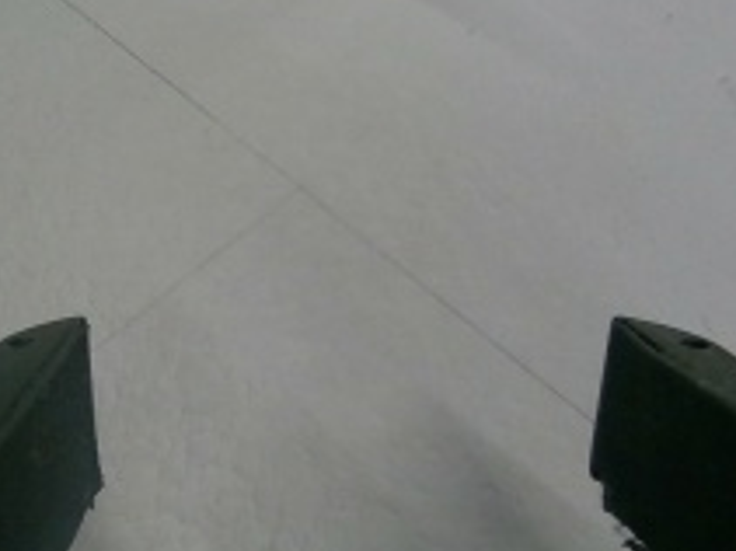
Query: Depth of the spot at [702, 54] from the viewer? Answer in a sentence.
Result: The z-distance from the camera to the spot at [702, 54] is 18.7 centimetres.
Query: Would you say the spot at [647, 68] sits under 8.8 centimetres away from the camera? Answer yes or no.
Result: No.
Query: Guess how far the spot at [451, 19] is from the lens. Answer in a sentence.
Result: From the lens, the spot at [451, 19] is about 18.9 centimetres away.
Query: Work out whether the spot at [524, 343] or the spot at [650, 423] is the more distant one. Answer in a sentence.
Result: Between the spot at [524, 343] and the spot at [650, 423], the greater distance from the camera belongs to the spot at [524, 343].
Query: What's the depth of the spot at [197, 378] in this frame? Tell me briefly.
Result: The depth of the spot at [197, 378] is 13.4 centimetres.
Query: Measure the spot at [524, 343] to the spot at [650, 423], straight line. Answer in a sentence.
Result: The distance separating the spot at [524, 343] and the spot at [650, 423] is roughly 5.4 centimetres.
Query: Depth estimate for the spot at [26, 493], please. Answer in a sentence.
Result: The distance from the camera to the spot at [26, 493] is 7.1 centimetres.
Query: Give me the direct distance from the spot at [647, 68] to the spot at [451, 19]. Answer in a sentence.
Result: The estimated distance from the spot at [451, 19] to the spot at [647, 68] is 4.6 centimetres.
